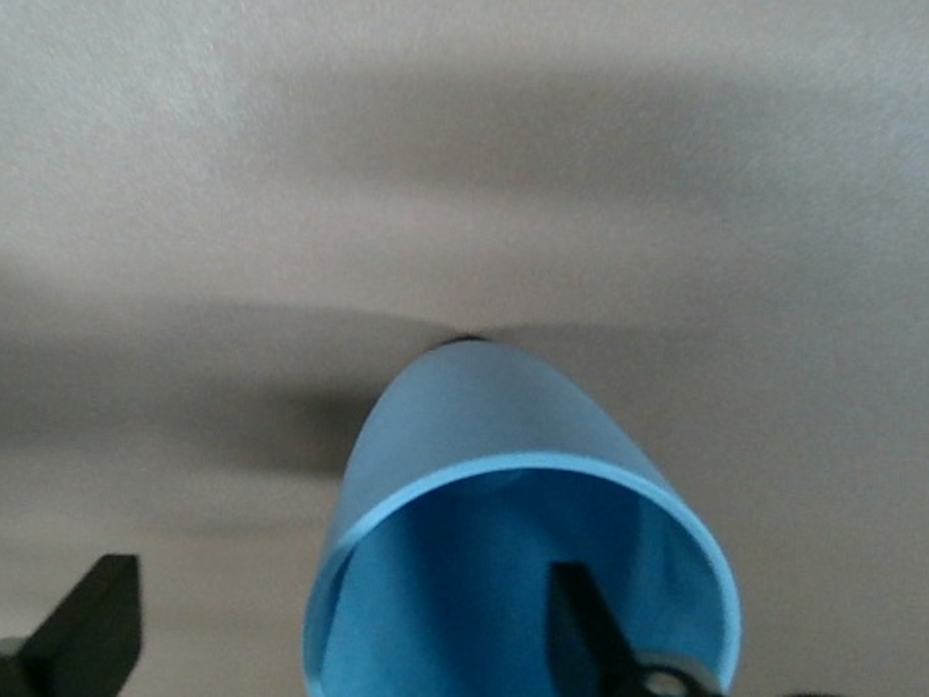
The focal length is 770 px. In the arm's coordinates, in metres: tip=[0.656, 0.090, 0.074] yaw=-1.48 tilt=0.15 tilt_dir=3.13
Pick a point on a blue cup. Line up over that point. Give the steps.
Blue cup: at (400, 629)
Going straight down, the gripper lands at: (344, 609)
Error right in the image ≈ 0.012 m
Error up in the image ≈ -0.014 m
Image right, in the arm's axes = (cos(yaw), sin(yaw)) = (cos(-1.48), sin(-1.48)) = (0.091, -0.996)
Image up, in the arm's axes = (-sin(yaw), cos(yaw)) = (0.996, 0.091)
Move = error right · image right + error up · image up = 0.012 · (0.091, -0.996) + (-0.014) · (0.996, 0.091) = (-0.013, -0.013) m
Goal = tip + move = (0.656, 0.090) + (-0.013, -0.013) = (0.643, 0.077) m
Length of the move = √((-0.013)² + (-0.013)²) = 0.018 m
Lined up before moving (within 0.02 m)? 0.018 < 0.02, so yes
